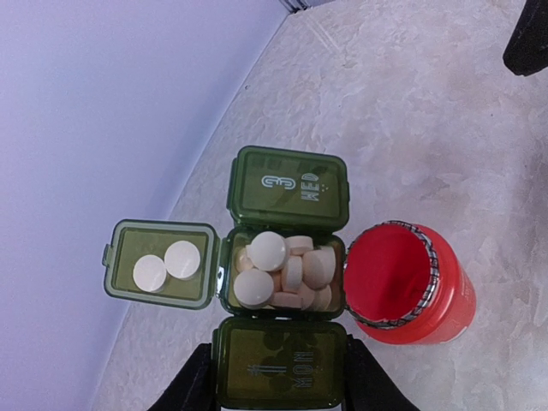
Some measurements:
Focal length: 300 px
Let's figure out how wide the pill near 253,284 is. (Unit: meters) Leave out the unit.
0.012

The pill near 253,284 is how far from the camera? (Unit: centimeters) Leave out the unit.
8.8

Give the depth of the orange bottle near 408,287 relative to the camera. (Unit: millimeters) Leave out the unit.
99

